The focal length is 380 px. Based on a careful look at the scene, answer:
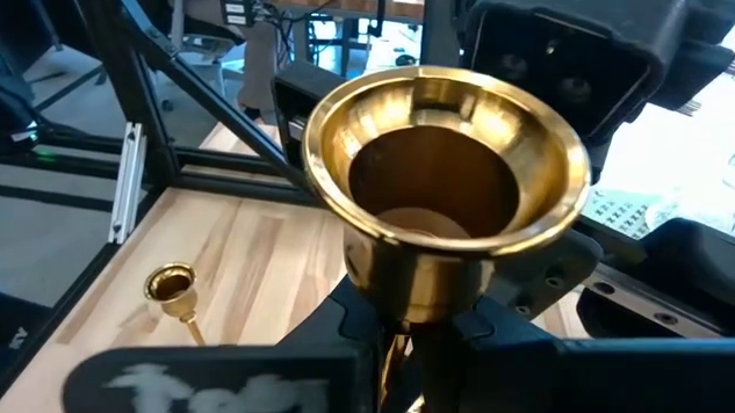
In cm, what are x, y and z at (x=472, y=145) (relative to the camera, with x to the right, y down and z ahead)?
(2.1, -1.2, 7.5)

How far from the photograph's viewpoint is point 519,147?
0.07m

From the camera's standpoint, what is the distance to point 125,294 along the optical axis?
16.39 inches

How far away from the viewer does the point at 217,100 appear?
0.44m

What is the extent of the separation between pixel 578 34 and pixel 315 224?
0.44 meters

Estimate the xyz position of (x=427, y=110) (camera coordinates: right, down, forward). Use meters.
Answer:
(0.012, -0.019, 0.077)

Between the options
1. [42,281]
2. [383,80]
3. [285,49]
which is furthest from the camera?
[285,49]

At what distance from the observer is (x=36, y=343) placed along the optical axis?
370mm

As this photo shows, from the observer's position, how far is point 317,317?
67 mm

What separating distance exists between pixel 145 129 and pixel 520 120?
20.36 inches

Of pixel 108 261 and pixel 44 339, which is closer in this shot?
pixel 44 339

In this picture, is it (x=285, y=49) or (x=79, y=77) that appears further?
(x=79, y=77)

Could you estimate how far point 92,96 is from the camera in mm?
2259

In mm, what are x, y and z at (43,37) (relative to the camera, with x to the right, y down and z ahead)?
(-2134, -1112, 2448)

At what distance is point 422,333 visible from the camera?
0.08 meters

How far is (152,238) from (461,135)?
49.8 centimetres

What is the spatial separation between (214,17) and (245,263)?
54.91 inches

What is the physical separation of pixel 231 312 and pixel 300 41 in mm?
1321

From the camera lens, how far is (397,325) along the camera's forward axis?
7.1 centimetres

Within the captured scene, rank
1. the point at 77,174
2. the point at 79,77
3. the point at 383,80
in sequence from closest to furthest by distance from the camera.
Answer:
the point at 383,80 → the point at 77,174 → the point at 79,77

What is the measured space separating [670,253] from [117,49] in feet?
1.64

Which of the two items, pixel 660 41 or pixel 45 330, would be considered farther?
pixel 45 330

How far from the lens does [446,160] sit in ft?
0.26
